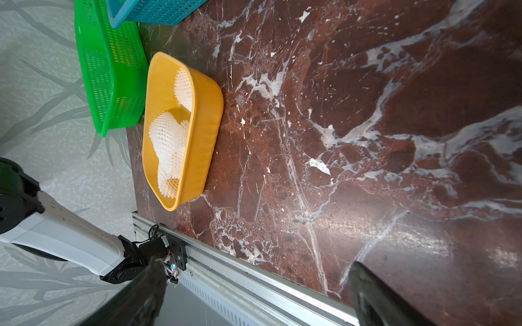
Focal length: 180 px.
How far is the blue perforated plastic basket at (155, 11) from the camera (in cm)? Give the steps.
True size ≈ 13.6 cm
Edge pixels: (108, 14), (190, 14)
Apparent size = 190 - 108 = 82 px
Depth = focal length * true size / apparent size = 180 * 13.6 / 82 = 29.9 cm
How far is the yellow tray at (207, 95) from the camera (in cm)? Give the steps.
True size ≈ 21.4 cm
Edge pixels: (175, 208), (187, 66)
Apparent size = sqrt((187 - 175)^2 + (208 - 66)^2) = 143 px
Depth = focal length * true size / apparent size = 180 * 21.4 / 143 = 26.9 cm
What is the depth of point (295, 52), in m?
0.218
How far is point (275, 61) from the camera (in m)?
0.236
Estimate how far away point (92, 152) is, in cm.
64.7
